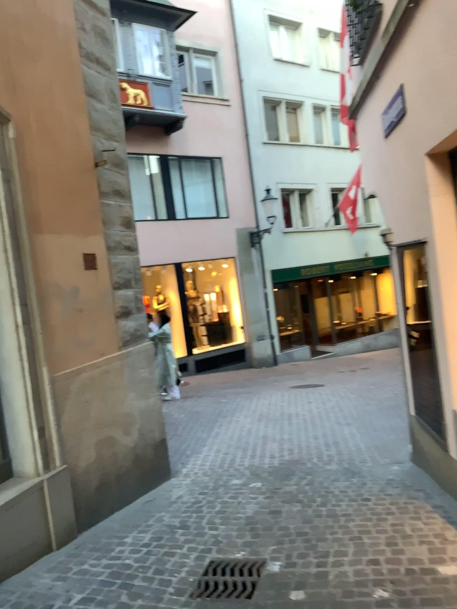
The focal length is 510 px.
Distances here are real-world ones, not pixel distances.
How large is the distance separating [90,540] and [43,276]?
190 cm

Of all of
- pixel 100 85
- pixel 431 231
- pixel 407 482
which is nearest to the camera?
pixel 431 231

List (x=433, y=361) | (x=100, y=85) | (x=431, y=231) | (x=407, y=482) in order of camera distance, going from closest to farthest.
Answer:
(x=431, y=231)
(x=433, y=361)
(x=407, y=482)
(x=100, y=85)

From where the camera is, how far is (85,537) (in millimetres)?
3650

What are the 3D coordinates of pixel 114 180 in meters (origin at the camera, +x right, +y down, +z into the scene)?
(-1.04, -1.08, 4.70)

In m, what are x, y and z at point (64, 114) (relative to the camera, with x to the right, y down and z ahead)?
(-1.30, -1.46, 4.07)

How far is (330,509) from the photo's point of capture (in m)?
3.81

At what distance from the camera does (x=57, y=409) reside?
3674mm

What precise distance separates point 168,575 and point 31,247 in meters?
2.30

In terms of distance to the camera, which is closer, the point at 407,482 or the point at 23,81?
the point at 23,81

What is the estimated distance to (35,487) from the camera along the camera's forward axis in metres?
3.37

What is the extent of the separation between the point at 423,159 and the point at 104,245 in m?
2.66

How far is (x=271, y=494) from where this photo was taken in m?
4.24

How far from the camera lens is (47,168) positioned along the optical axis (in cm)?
382

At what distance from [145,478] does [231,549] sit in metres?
1.63

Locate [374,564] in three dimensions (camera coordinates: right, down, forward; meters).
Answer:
(0.83, 1.51, 2.90)

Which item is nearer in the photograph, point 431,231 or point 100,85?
point 431,231

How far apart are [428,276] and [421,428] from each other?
1388mm

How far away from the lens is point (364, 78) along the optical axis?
4.95 m

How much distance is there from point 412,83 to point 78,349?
10.2ft

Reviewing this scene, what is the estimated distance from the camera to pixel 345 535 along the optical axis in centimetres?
333

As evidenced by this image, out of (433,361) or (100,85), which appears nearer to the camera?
(433,361)

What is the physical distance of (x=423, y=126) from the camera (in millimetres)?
3320
